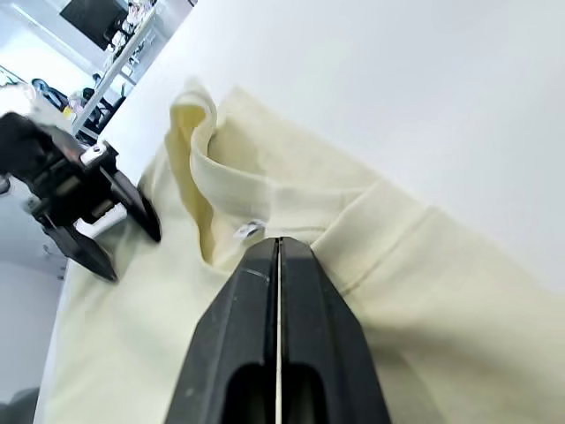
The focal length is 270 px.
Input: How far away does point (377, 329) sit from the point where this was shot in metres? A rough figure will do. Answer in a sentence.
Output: Its depth is about 0.08 m.
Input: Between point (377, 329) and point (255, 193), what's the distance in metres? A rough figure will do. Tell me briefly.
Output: Approximately 0.08 m.
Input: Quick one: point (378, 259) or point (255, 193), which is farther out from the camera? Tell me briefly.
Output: Point (255, 193).
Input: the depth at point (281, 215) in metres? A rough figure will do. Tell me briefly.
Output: Approximately 0.12 m.
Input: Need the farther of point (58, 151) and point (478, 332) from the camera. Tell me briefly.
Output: Point (58, 151), by depth.
